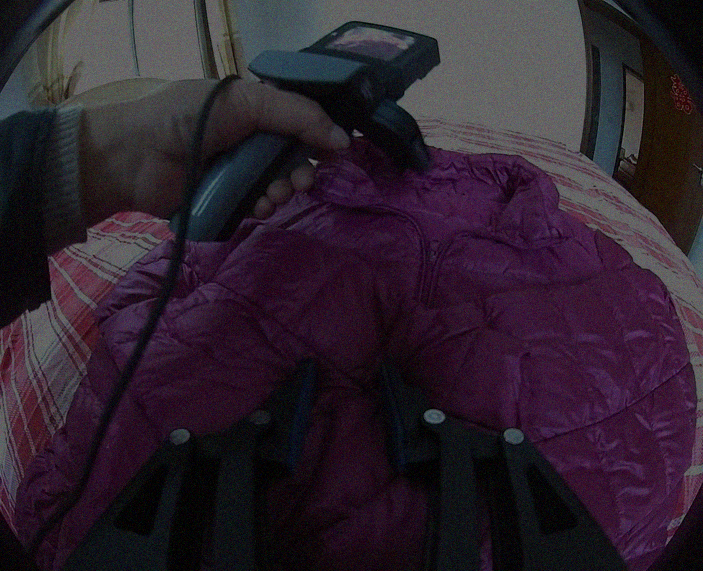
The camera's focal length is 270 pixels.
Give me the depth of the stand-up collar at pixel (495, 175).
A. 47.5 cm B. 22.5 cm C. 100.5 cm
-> B
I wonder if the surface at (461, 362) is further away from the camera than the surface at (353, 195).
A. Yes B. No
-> B
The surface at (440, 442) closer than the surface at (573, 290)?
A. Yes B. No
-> A
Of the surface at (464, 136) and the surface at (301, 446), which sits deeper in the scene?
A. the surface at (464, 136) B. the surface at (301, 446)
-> A
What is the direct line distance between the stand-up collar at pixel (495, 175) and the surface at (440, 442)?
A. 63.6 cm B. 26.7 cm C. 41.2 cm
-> B
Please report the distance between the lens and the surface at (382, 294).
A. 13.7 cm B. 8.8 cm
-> A
